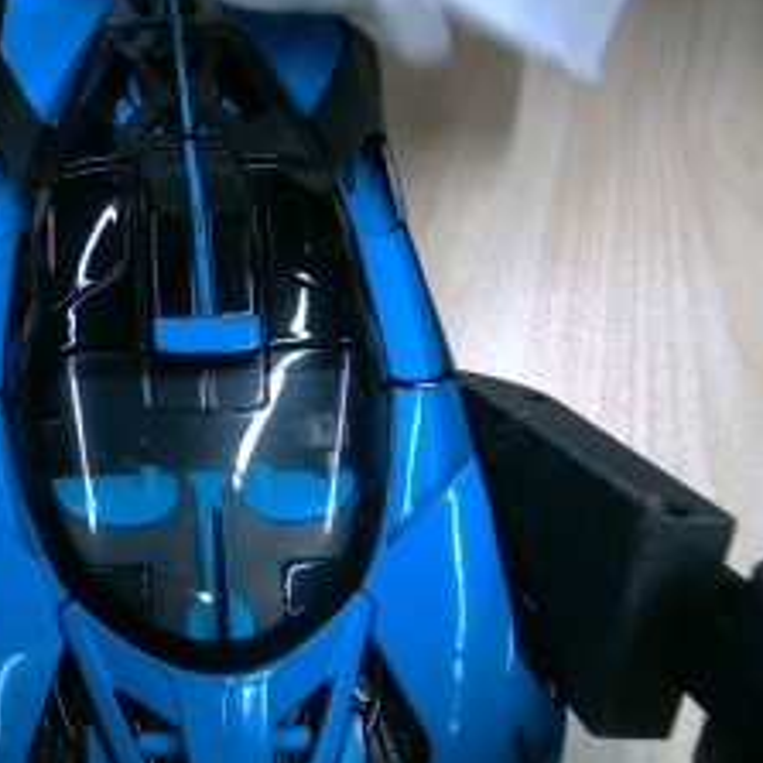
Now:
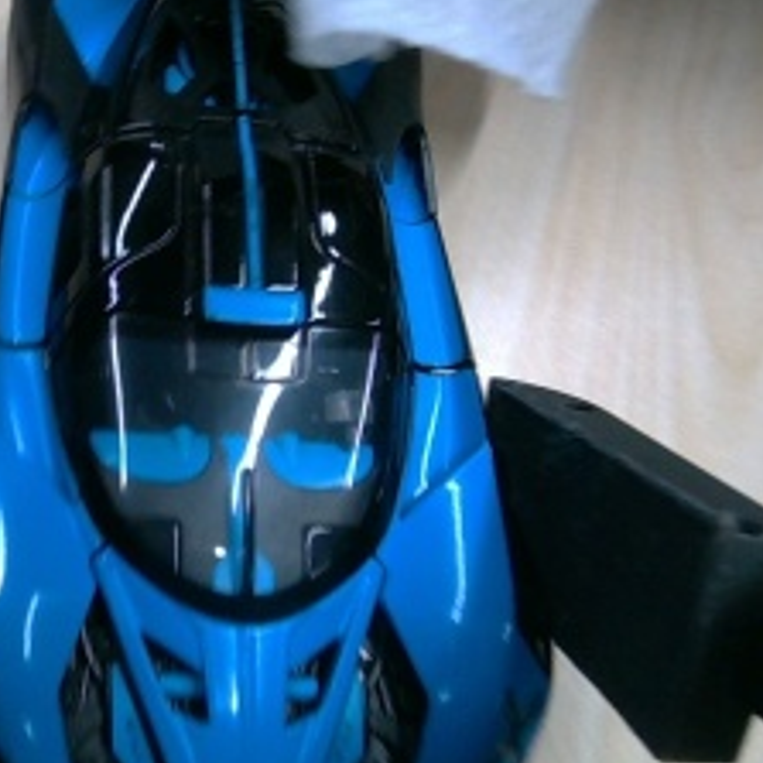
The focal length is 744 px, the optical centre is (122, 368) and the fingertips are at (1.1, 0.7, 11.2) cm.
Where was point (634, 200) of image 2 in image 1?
[640, 204]
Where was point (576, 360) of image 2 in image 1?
[588, 381]
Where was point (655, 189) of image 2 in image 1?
[662, 192]
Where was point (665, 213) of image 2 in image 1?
[676, 216]
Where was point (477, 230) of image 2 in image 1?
[471, 251]
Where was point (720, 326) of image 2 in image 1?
[747, 332]
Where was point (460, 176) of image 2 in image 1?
[447, 195]
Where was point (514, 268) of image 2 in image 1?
[514, 287]
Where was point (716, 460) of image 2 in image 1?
[752, 476]
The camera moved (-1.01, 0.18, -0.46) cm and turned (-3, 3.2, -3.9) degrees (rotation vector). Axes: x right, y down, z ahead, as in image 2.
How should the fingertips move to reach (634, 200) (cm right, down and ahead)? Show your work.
Same point in image 1: (640, 204)
Lens distortion: small
Without the rotation = (640, 204) rotated by (3, -3.2, 3.9) degrees = (597, 203)
Parallax in x = 597 − 634 = -37 px
Pixels from centre = 597 − 122 = 475 px
Depth = (focal length × move right − pixels from centre × move ahead) ÷ parallax = (744 × (-1.01) − 475 × (-0.46)) ÷ (-37) = (-751.44 − (-218.5)) ÷ (-37) = -532.94 ÷ (-37) = 14.4 cm
Right of the camera = (x − centre x) × depth ÷ focal length = (634 − 122) × 14.4 ÷ 744 = 9.9 cm
Down from the camera = (y − centre y) × depth ÷ focal length = (200 − 368) × 14.4 ÷ 744 = -3.3 cm
From the fingertips = (right, down, depth) − fingertips = (9.9, -3.3, 14.4) − (1.1, 0.7, 11.2) = (8.8, -4.0, 3.2) cm
Between the fingers? no
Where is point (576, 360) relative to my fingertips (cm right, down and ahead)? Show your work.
Same point in image 1: (588, 381)
Lens distortion: small
Without the rotation = (588, 381) rotated by (3, -3.2, 3.9) degrees = (531, 372)
Parallax in x = 531 − 576 = -45 px
Pixels from centre = 531 − 122 = 409 px
Depth = (focal length × move right − pixels from centre × move ahead) ÷ parallax = (744 × (-1.01) − 409 × (-0.46)) ÷ (-45) = (-751.44 − (-188.14)) ÷ (-45) = -563.3 ÷ (-45) = 12.5 cm
Right of the camera = (x − centre x) × depth ÷ focal length = (576 − 122) × 12.5 ÷ 744 = 7.6 cm
Down from the camera = (y − centre y) × depth ÷ focal length = (360 − 368) × 12.5 ÷ 744 = -0.1 cm
From the fingertips = (right, down, depth) − fingertips = (7.6, -0.1, 12.5) − (1.1, 0.7, 11.2) = (6.5, -0.8, 1.3) cm
Between the fingers? no
